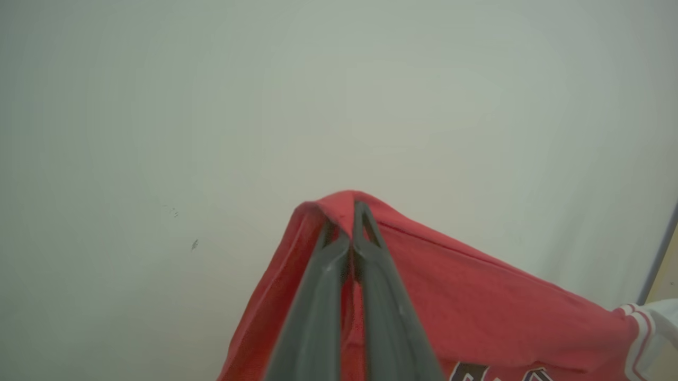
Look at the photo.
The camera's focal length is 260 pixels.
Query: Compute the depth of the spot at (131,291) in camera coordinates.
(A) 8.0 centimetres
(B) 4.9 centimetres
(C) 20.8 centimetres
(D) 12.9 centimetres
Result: (C)
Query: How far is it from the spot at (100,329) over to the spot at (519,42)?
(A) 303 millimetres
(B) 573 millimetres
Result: (B)
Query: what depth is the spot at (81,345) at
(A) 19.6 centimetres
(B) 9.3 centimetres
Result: (A)
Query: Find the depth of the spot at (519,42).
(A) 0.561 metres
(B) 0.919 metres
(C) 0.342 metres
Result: (C)
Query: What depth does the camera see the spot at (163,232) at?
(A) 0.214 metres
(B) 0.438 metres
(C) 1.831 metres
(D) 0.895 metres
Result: (A)
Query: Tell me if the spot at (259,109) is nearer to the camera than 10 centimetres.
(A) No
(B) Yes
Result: (A)
